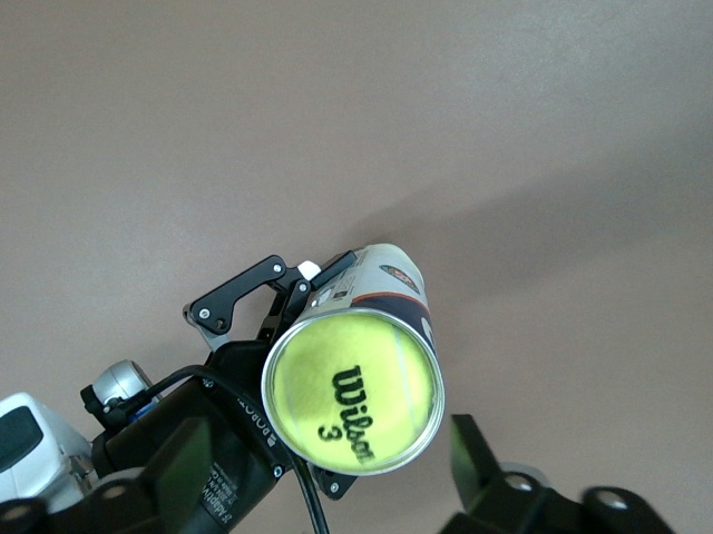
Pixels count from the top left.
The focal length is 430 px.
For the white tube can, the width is 6.8 cm.
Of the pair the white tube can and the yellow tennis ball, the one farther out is the white tube can.
